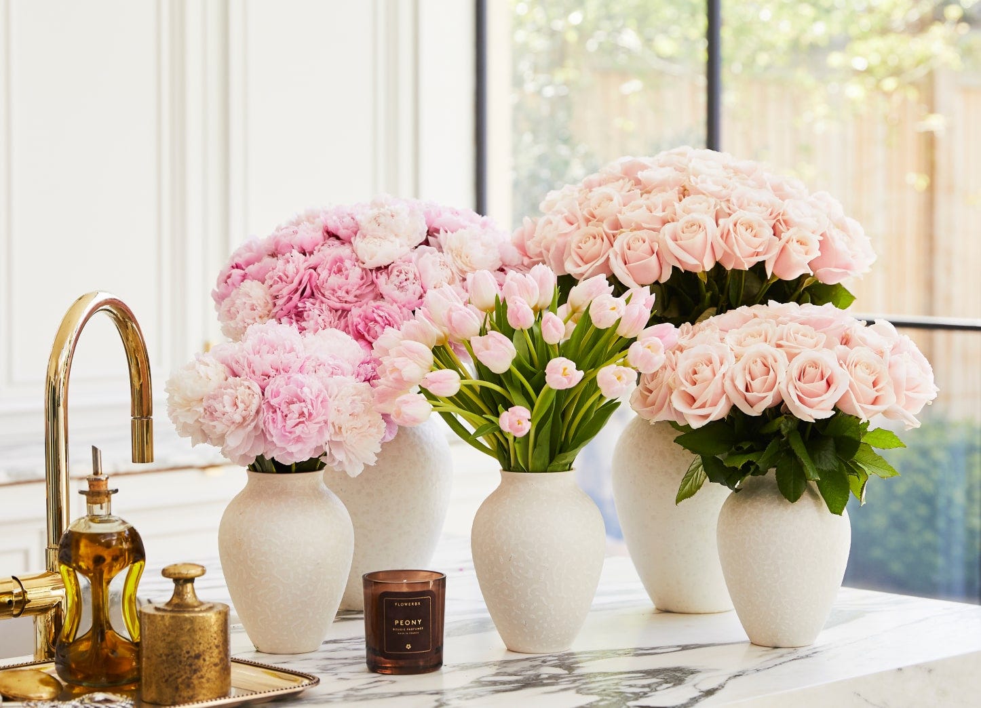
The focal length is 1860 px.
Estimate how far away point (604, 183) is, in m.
2.123
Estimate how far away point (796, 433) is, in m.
1.881
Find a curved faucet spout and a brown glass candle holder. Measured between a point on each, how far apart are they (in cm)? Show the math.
Curved faucet spout: at (60, 403), depth ≈ 188.1 cm
Brown glass candle holder: at (404, 621), depth ≈ 183.1 cm
Difference in the image plane ≈ 41.1 cm
Depth difference = 188.1 − 183.1 = 5.0 cm
Straight-line distance = √(difference in the image plane² + depth difference²) = √(41.1² + 5.0²) = 41.4 cm
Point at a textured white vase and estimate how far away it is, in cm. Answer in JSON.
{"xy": [666, 523], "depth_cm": 209.3}
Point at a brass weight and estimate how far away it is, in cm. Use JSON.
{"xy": [184, 644], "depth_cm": 169.0}
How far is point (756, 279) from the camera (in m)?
2.071
